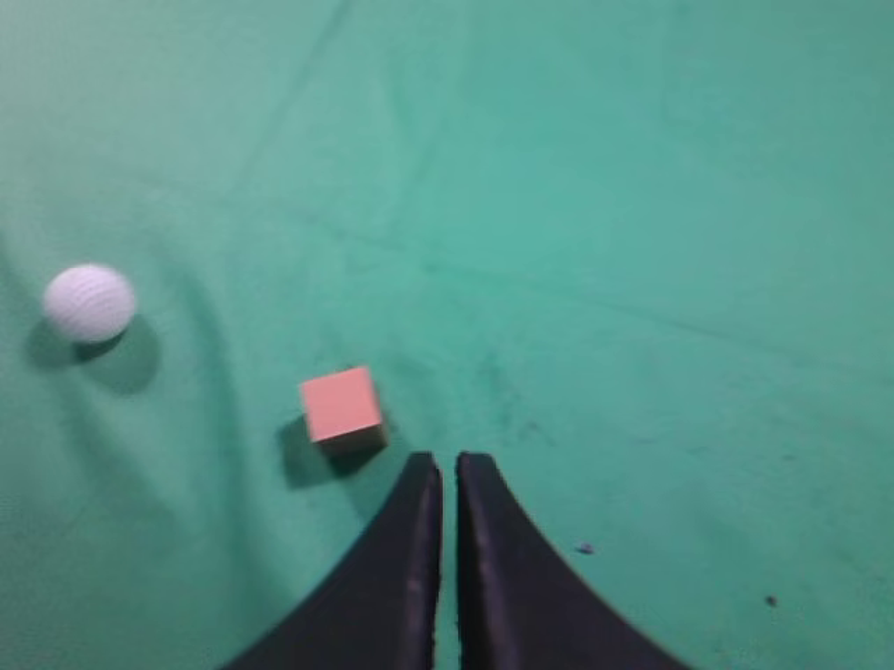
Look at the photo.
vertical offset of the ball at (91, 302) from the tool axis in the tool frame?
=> 0.062 meters down.
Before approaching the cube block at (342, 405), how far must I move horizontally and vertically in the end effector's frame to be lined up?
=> 0.043 meters to the left, 0.095 meters down.
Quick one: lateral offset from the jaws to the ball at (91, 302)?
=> 0.167 meters to the left.
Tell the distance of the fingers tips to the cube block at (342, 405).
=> 0.196 meters.
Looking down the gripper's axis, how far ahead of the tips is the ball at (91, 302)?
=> 0.211 meters.
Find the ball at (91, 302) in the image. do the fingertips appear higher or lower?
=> Lower.
